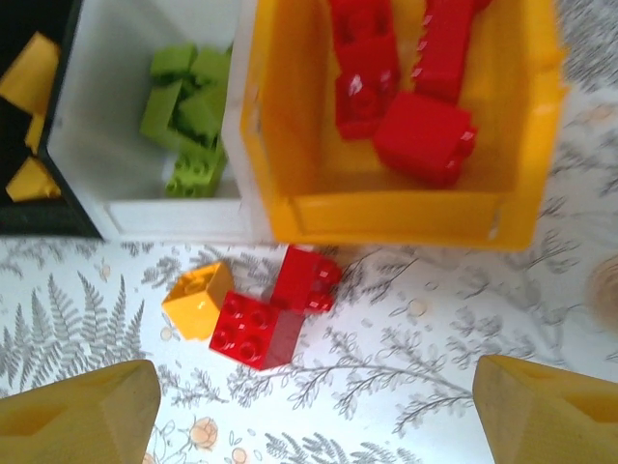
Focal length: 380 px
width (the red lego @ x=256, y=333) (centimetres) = 3.1
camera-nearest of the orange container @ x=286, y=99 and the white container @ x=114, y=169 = orange container
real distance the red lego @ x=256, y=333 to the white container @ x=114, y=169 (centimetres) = 13.9
